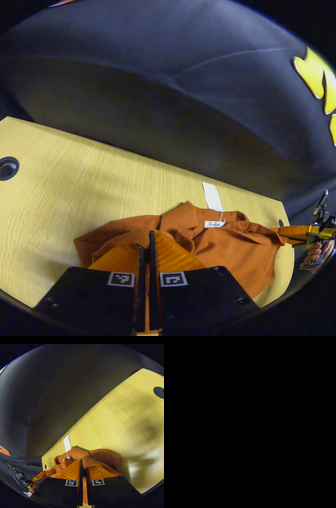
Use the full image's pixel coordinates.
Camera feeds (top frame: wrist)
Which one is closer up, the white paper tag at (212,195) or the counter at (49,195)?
the counter
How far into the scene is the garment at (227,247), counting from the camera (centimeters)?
22.9cm
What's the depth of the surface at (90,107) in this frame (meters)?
0.183m
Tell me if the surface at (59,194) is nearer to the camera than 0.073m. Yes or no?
no
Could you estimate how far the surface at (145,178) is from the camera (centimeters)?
25.8cm
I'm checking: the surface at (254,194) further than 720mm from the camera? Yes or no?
no
